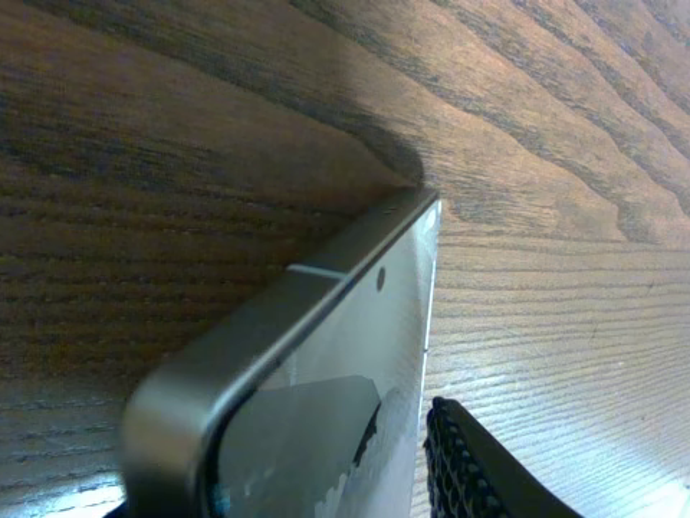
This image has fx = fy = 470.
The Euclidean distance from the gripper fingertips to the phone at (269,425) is 2.0 in.
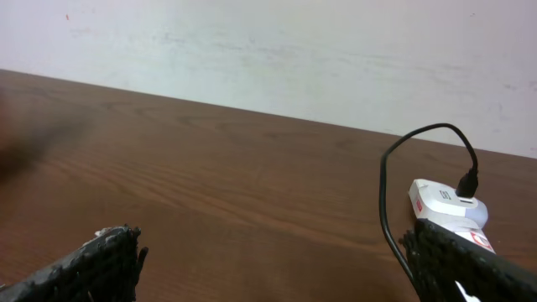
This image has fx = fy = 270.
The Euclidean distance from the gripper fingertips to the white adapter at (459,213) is 12.2 in.
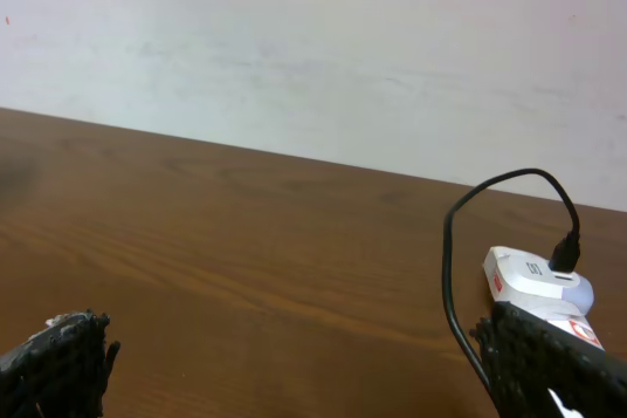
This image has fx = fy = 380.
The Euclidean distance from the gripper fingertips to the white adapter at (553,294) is 12.2 in.
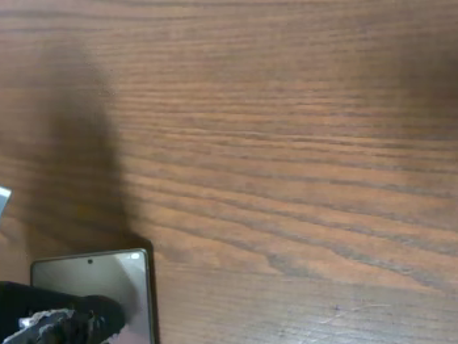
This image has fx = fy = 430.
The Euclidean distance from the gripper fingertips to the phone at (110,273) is 9.9 in.
